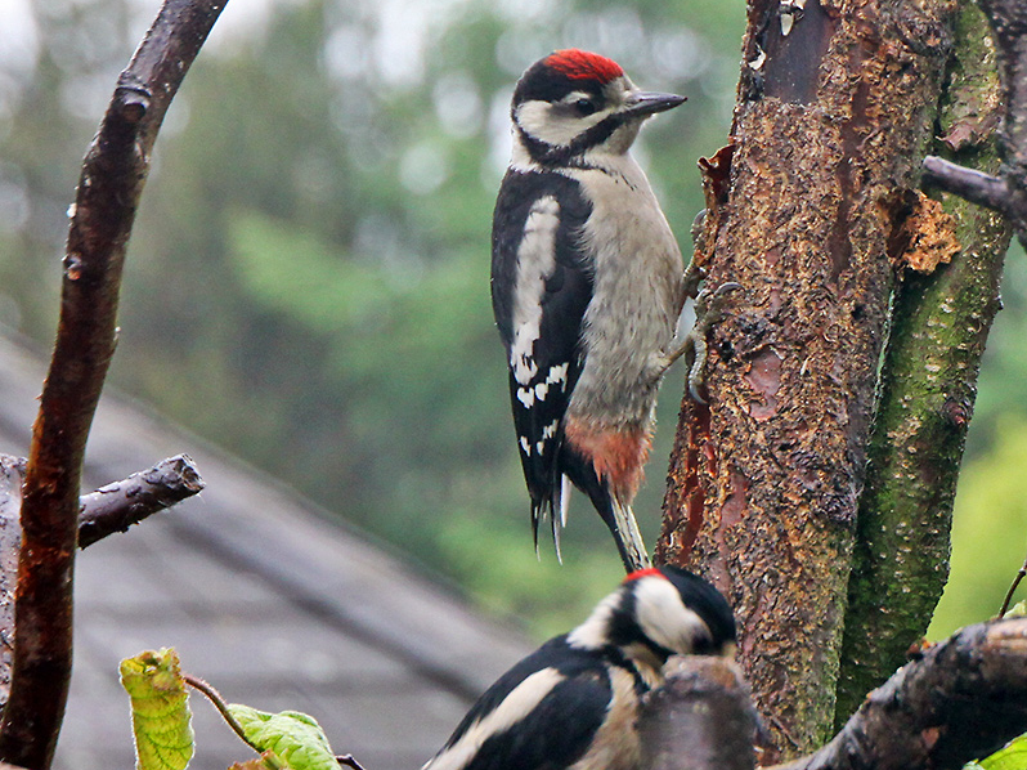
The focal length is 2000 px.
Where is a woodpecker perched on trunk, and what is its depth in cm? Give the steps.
Position in the image: (584, 289)
Edge pixels: (573, 49), (627, 567)
Size in pixels = √((627 - 573)² + (567 - 49)²) = 521 px
Actual size ≈ 20.5 cm
Depth = focal length × actual size / size in pixels = 2000 × 20.5 / 521 = 78.7 cm
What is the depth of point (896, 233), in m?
0.54
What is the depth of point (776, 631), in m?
0.50
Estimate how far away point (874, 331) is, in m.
0.53
